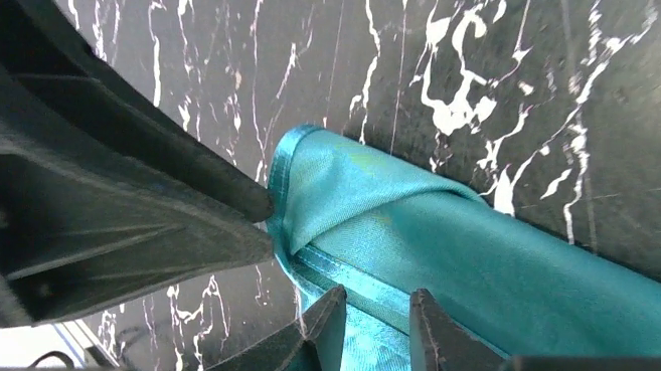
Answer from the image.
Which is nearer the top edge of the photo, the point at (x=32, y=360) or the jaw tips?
the jaw tips
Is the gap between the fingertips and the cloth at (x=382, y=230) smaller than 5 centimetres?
yep
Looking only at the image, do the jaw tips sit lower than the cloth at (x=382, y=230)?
yep
